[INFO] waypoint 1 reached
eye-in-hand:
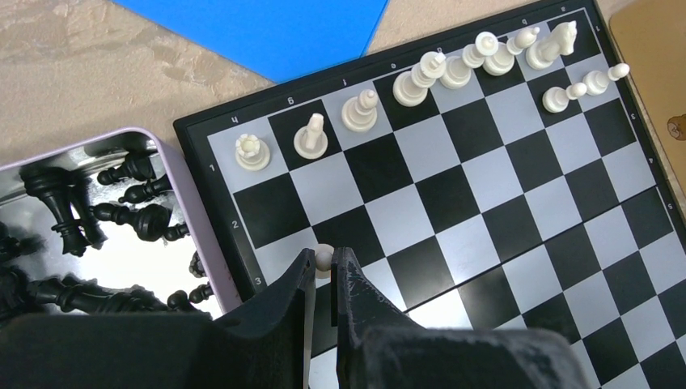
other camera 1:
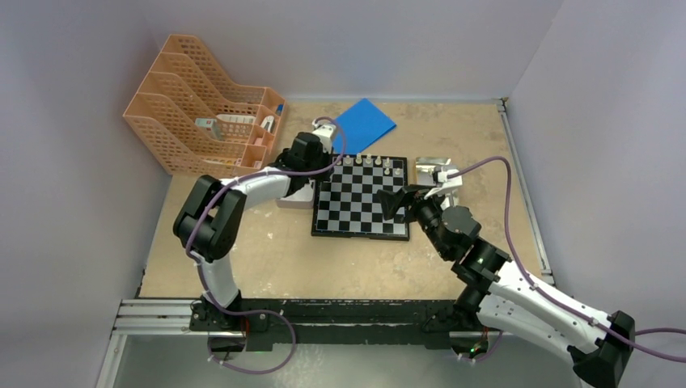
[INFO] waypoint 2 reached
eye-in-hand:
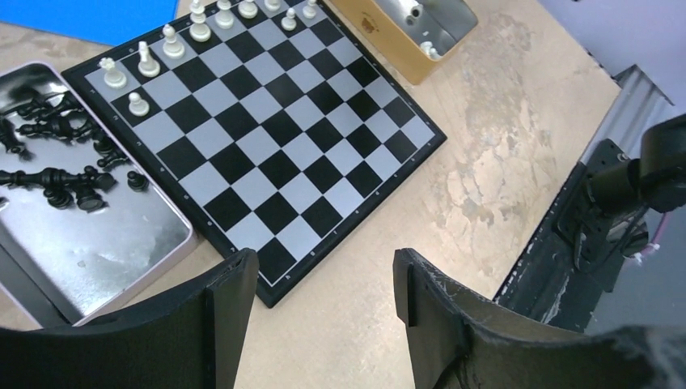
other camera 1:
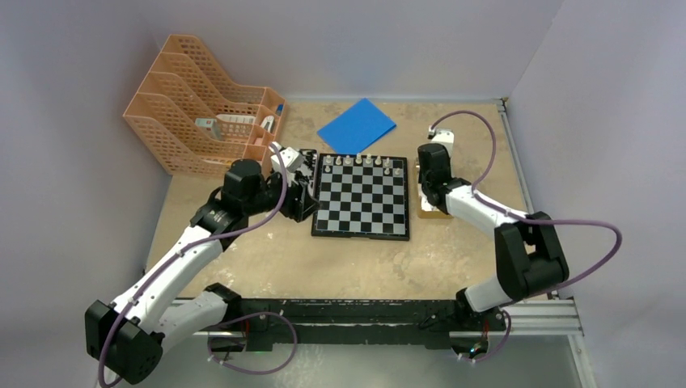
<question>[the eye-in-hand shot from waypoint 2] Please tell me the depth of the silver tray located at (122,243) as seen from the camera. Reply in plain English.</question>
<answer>The z-distance from the camera to the silver tray located at (122,243) is 29.7 cm.</answer>
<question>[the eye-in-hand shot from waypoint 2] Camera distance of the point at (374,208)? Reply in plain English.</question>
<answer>The distance between the lens and the point at (374,208) is 36.6 cm.</answer>
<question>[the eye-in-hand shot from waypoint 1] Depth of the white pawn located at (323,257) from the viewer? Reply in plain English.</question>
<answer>The white pawn located at (323,257) sits 13.7 cm from the camera.</answer>
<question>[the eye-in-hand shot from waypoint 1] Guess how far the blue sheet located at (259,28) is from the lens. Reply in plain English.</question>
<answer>The blue sheet located at (259,28) lies at roughly 20.3 cm from the camera.</answer>
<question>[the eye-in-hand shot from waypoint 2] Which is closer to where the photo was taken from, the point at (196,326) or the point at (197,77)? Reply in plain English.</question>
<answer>Checking the point at (196,326) against the point at (197,77), the one with less depth is the point at (196,326).</answer>
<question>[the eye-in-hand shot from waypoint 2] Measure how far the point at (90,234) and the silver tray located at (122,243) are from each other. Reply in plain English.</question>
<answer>Between the point at (90,234) and the silver tray located at (122,243), the distance is 2.6 cm.</answer>
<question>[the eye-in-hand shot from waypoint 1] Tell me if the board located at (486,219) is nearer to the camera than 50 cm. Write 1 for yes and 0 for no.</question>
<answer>1</answer>
